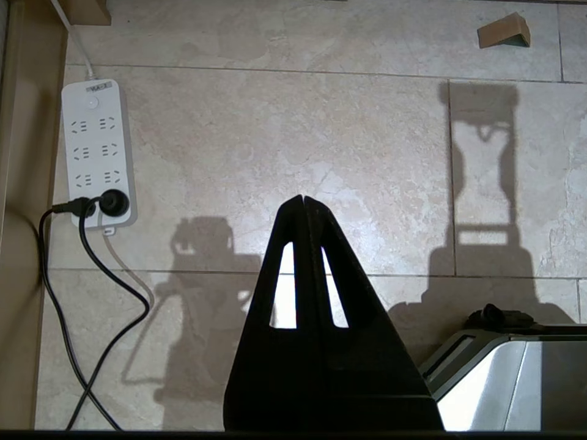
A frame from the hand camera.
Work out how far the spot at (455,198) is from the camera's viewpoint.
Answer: 66.0 centimeters
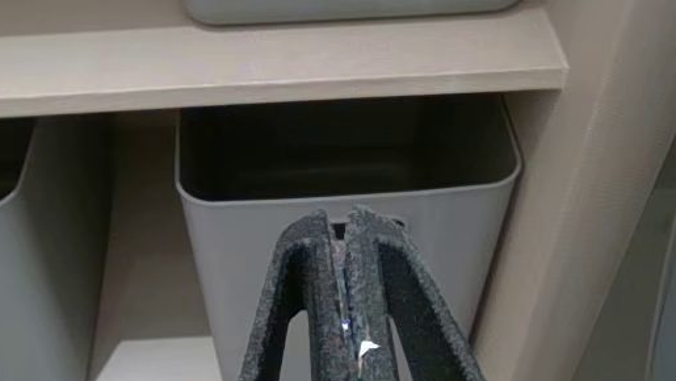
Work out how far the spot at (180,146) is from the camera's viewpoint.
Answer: 65.6 centimeters
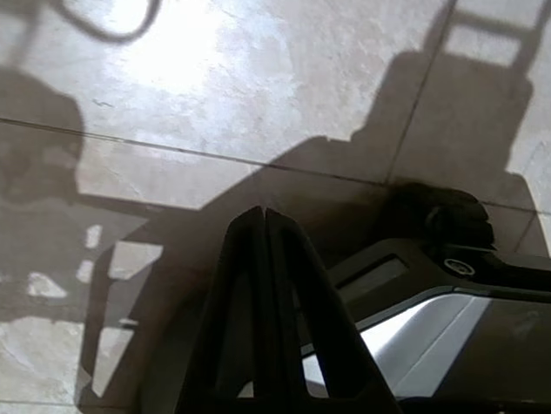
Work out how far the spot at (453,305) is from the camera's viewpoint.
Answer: 38.8 centimeters
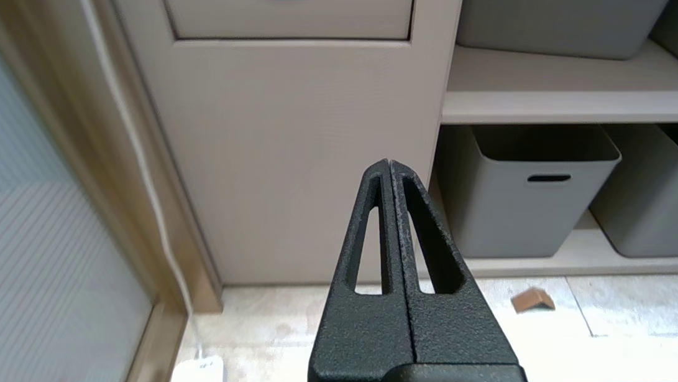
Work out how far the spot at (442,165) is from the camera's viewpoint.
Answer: 93.7 centimeters
